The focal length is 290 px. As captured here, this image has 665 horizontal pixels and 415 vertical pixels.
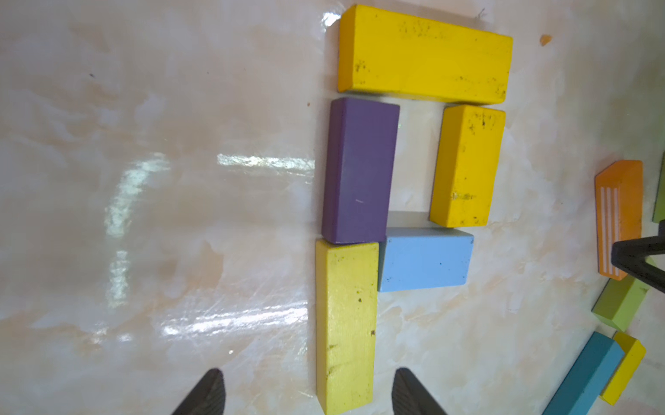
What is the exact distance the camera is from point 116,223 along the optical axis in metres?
0.108

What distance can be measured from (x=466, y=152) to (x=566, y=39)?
10.7 cm

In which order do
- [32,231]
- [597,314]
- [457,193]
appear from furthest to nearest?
[597,314], [457,193], [32,231]

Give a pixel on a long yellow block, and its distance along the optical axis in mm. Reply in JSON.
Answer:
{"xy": [425, 53], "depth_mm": 135}

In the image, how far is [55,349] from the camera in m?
0.106

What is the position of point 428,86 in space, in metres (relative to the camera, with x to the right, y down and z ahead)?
(0.044, -0.052, 0.139)

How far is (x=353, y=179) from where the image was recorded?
131mm

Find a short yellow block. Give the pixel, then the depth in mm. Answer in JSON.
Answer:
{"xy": [467, 166], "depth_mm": 158}

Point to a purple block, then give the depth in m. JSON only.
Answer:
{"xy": [360, 170], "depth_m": 0.132}

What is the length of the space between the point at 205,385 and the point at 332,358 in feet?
0.262

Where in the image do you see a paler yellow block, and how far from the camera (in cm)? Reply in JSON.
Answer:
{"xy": [345, 327], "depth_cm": 14.5}

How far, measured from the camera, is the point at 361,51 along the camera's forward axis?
12.2cm

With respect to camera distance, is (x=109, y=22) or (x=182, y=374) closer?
(x=109, y=22)

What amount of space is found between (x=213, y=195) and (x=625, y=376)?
398 millimetres

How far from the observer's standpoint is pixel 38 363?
10.4cm

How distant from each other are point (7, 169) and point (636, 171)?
356mm

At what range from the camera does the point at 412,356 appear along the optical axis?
0.189 metres

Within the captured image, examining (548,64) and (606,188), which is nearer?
(548,64)

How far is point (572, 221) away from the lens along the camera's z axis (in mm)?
232

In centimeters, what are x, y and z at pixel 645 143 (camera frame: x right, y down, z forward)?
(24.7, -4.7, 25.1)

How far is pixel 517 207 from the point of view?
20.3 cm

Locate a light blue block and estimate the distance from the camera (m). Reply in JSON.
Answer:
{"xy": [425, 265], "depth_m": 0.158}
